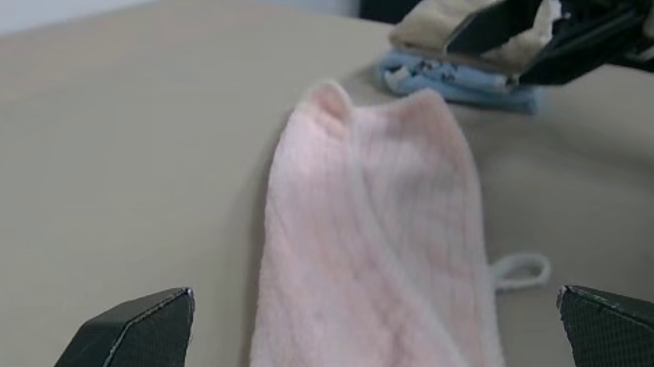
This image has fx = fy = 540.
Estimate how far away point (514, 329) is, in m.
0.270
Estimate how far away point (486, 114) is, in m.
0.516
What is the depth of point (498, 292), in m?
0.294
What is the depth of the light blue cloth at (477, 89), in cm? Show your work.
Physical span ≈ 16.7 cm
Endpoints: (377, 68), (539, 103)
Span in the image = √((539 - 377)² + (103 - 68)²) = 166 px
Distance = focal length × physical span / span in the image = 540 × 16.7 / 166 = 54.3 cm
